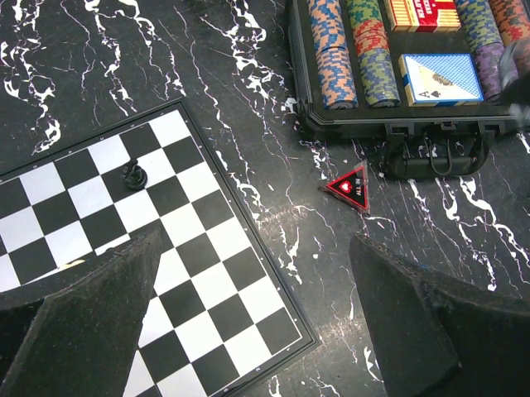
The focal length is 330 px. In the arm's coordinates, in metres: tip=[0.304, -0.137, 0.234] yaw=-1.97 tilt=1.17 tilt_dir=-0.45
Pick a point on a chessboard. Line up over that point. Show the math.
Chessboard: at (225, 322)
Where the gripper would land: (231, 273)
Error right in the picture: about -0.004 m
Error up in the picture: about -0.049 m
Picture right, in the arm's axes = (cos(yaw), sin(yaw)) = (cos(-1.97), sin(-1.97)) = (-0.389, -0.921)
Picture up, in the arm's axes = (-sin(yaw), cos(yaw)) = (0.921, -0.389)
Move = error right * picture right + error up * picture up = -0.004 * (-0.389, -0.921) + (-0.049) * (0.921, -0.389) = (-0.044, 0.023) m
Goal = tip + move = (0.304, -0.137) + (-0.044, 0.023) = (0.260, -0.114) m
Distance to move = sqrt((-0.044)^2 + 0.023^2) = 0.050 m
Lined up before the move (within 0.02 m)? 0.050 >= 0.02, so no
